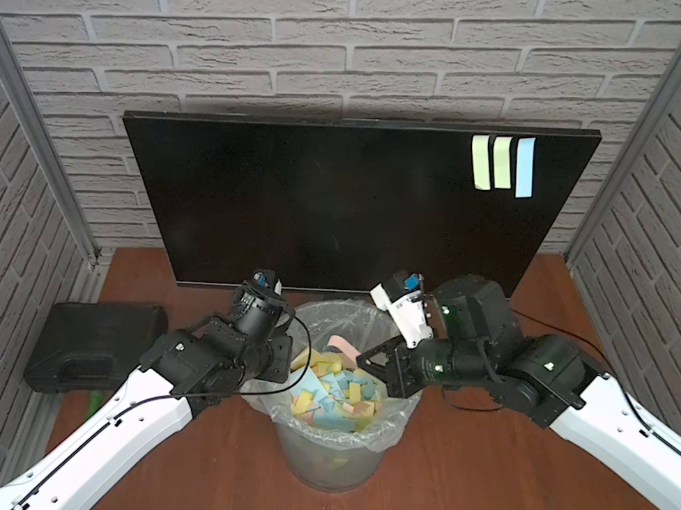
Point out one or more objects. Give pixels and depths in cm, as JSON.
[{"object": "blue sticky note", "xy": [525, 145], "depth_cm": 64.6}, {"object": "yellow-green sticky note", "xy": [502, 145], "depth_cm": 65.1}, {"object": "green sticky note", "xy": [480, 143], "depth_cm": 64.9}, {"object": "grey waste bin", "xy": [318, 465], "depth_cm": 77.0}, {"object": "black plastic tool case", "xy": [72, 352], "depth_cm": 95.9}]
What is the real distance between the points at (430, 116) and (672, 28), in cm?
41.4
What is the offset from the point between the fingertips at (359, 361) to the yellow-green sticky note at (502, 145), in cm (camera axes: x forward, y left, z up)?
-5.0, -17.9, 28.6
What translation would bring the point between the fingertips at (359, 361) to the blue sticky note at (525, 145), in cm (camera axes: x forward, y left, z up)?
-5.6, -20.7, 28.3
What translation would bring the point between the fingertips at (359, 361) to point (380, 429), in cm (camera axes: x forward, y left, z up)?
-4.5, -2.3, -8.3
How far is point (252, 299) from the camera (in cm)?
55.2
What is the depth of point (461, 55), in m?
0.898
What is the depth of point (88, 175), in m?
1.099
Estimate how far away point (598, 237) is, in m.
1.170
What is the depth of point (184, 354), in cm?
51.2
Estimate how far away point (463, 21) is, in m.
0.855
